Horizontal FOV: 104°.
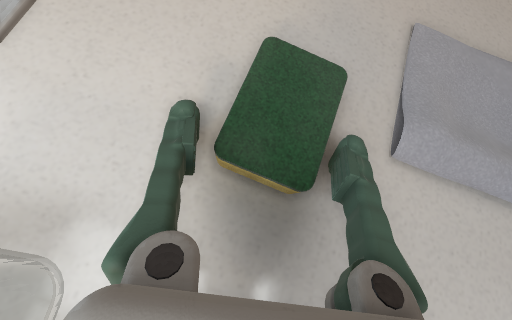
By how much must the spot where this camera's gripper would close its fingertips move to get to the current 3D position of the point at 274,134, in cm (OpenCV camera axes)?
(0.3, 0.0, -1.1)

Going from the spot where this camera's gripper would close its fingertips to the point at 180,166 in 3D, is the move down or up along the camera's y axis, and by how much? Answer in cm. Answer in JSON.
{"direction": "down", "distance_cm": 1.8}

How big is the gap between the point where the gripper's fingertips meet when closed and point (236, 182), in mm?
41

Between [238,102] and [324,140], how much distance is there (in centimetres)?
5.9

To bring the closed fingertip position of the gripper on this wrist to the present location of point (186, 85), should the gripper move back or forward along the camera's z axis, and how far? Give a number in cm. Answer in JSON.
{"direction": "forward", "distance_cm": 2.3}

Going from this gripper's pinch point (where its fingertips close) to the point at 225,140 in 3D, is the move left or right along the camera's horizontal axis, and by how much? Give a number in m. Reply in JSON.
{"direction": "left", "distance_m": 0.027}

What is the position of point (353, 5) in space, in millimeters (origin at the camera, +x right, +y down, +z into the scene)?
(97, -153, 200)

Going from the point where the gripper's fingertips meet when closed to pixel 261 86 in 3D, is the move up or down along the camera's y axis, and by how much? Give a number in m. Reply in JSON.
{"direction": "up", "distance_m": 0.032}

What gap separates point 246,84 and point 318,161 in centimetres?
6.7

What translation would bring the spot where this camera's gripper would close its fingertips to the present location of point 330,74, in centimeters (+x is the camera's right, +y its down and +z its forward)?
(4.3, -4.4, 0.5)

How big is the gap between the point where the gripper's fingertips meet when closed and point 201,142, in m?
0.051

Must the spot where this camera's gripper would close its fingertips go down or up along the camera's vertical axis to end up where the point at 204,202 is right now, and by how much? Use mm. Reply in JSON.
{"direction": "down", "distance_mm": 45}

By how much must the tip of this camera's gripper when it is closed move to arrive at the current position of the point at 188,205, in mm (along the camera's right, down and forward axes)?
(-55, 47, 4)

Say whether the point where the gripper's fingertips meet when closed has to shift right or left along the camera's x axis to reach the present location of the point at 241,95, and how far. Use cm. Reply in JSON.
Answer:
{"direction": "left", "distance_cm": 1.8}

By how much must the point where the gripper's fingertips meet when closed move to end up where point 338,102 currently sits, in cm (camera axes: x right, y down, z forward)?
(4.7, -2.3, 0.1)

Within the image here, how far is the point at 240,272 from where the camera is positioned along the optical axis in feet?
0.439

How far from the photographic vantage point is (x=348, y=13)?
0.196 meters

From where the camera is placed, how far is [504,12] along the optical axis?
22.8 cm

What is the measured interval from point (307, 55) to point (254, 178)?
93mm

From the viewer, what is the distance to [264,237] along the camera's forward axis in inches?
5.54
